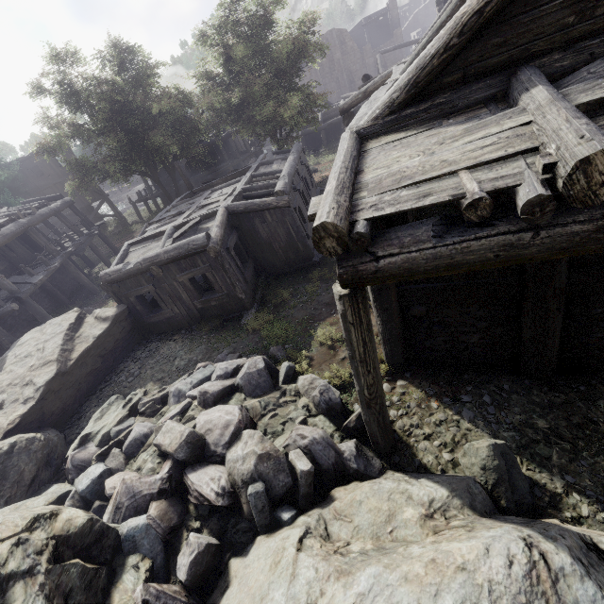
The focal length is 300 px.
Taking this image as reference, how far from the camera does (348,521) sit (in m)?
4.12

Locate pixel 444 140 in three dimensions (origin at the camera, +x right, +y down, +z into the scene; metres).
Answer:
(1.66, -1.88, 3.51)

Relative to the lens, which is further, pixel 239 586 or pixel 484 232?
pixel 239 586

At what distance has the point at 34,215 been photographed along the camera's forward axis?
1692 cm

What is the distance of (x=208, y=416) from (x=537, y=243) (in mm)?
5911

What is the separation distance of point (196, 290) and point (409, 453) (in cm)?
836

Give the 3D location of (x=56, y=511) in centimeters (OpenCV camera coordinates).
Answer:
(-352, 300, 433)

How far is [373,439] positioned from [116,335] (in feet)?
31.8

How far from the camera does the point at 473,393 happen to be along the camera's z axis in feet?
19.4

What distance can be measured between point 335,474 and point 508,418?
3209mm

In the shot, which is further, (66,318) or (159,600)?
(66,318)

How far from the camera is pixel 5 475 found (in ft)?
21.2

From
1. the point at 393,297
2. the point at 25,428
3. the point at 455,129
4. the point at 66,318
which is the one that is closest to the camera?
the point at 455,129

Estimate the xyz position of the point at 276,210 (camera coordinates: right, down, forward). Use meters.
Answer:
(-0.96, -3.38, 11.22)

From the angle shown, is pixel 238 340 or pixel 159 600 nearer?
pixel 159 600

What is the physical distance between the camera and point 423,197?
306 cm

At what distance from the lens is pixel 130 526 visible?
15.2 feet

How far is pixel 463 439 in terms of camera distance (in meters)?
5.31

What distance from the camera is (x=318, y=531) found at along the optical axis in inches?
161

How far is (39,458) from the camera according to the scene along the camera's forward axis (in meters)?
7.10

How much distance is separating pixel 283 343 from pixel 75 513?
5.58 m

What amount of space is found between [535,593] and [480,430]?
3057 millimetres

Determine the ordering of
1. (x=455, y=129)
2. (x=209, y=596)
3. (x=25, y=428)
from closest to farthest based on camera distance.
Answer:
(x=455, y=129) → (x=209, y=596) → (x=25, y=428)
